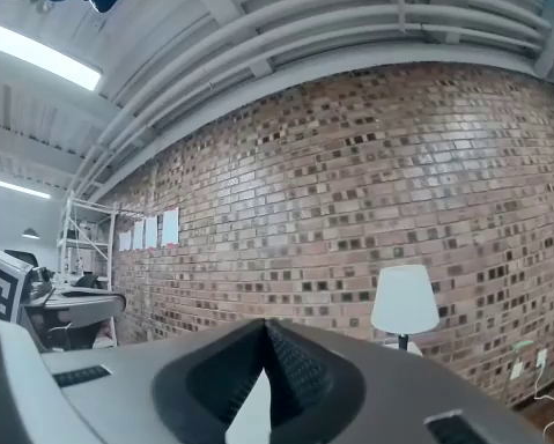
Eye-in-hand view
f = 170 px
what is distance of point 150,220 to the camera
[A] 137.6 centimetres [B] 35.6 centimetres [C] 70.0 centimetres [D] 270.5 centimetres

[A] 137.6 centimetres

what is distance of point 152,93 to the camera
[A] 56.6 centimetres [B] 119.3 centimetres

[B] 119.3 centimetres

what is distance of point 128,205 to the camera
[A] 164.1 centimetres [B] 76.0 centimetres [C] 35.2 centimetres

[A] 164.1 centimetres

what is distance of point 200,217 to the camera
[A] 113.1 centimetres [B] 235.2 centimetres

[A] 113.1 centimetres

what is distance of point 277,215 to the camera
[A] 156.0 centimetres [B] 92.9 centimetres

[B] 92.9 centimetres

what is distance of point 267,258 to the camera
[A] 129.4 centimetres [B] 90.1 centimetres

[B] 90.1 centimetres

